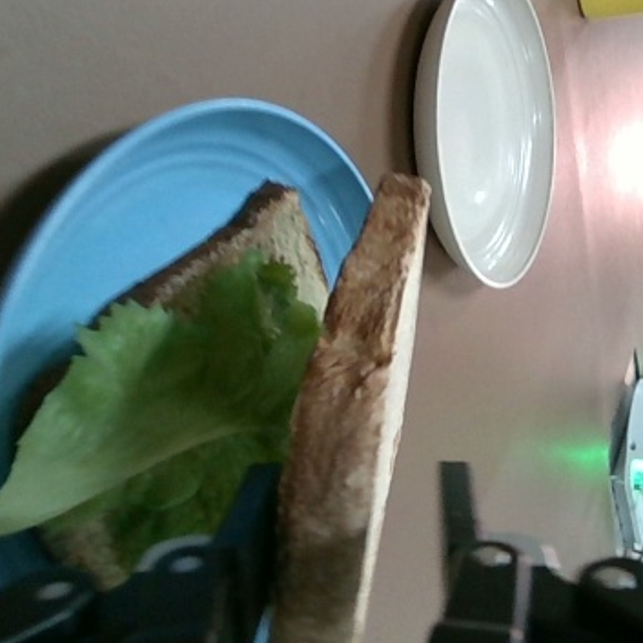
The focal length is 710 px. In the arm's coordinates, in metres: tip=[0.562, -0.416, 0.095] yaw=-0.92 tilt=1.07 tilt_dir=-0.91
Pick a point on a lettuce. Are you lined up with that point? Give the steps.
Lettuce: at (172, 401)
Spot straight below the gripper: (179, 458)
Offset right in the picture ≈ 0.004 m
Offset up in the picture ≈ 0.015 m
Picture right, in the arm's axes = (cos(yaw), sin(yaw)) = (cos(-0.92), sin(-0.92)) = (0.606, -0.796)
Picture up, in the arm's axes = (-sin(yaw), cos(yaw)) = (0.796, 0.606)
Move = offset right × picture right + offset up × picture up = 0.004 × (0.606, -0.796) + 0.015 × (0.796, 0.606) = (0.014, 0.006) m
Target = tip + move = (0.562, -0.416) + (0.014, 0.006) = (0.576, -0.410) m
Length of the move = √(0.014² + 0.006²) = 0.015 m
Lined up (within 0.02 m)? 0.015 < 0.02, so yes
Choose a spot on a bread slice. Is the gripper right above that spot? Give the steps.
Bread slice: at (350, 405)
Spot straight below the gripper: (179, 458)
Offset right in the picture ≈ -0.019 m, after correcting for the viewing angle (in raw pixels, the point is right of the landing spot)
Offset up in the picture ≈ 0.031 m
Picture right, in the arm's axes = (cos(yaw), sin(yaw)) = (cos(-0.92), sin(-0.92)) = (0.606, -0.796)
Picture up, in the arm's axes = (-sin(yaw), cos(yaw)) = (0.796, 0.606)
Move = offset right × picture right + offset up × picture up = -0.019 × (0.606, -0.796) + 0.031 × (0.796, 0.606) = (0.013, 0.034) m
Target = tip + move = (0.562, -0.416) + (0.013, 0.034) = (0.575, -0.382) m
Length of the move = √(0.013² + 0.034²) = 0.036 m
Lined up (within 0.02 m)? 0.036 ≥ 0.02, so no
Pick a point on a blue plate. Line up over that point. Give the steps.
Blue plate: at (175, 177)
Spot straight below the gripper: (179, 458)
Offset right in the picture ≈ 0.037 m
Offset up in the picture ≈ 0.078 m
Picture right, in the arm's axes = (cos(yaw), sin(yaw)) = (cos(-0.92), sin(-0.92)) = (0.606, -0.796)
Picture up, in the arm's axes = (-sin(yaw), cos(yaw)) = (0.796, 0.606)
Move = offset right × picture right + offset up × picture up = 0.037 × (0.606, -0.796) + 0.078 × (0.796, 0.606) = (0.085, 0.018) m
Target = tip + move = (0.562, -0.416) + (0.085, 0.018) = (0.647, -0.398) m
Length of the move = √(0.085² + 0.018²) = 0.087 m
Lined up already (within 0.02 m)? 0.087 ≥ 0.02, so no
